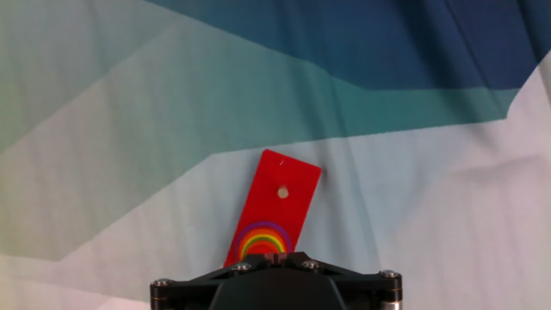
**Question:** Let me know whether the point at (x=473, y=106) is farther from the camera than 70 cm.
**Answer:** no

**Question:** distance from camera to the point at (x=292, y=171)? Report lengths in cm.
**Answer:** roughly 36.1 cm

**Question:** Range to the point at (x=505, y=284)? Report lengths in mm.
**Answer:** roughly 375 mm

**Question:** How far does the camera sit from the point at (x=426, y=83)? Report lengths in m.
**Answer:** roughly 0.375 m

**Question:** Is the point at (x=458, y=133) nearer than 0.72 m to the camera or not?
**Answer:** yes

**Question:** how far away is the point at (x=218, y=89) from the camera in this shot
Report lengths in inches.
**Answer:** roughly 14.6 in

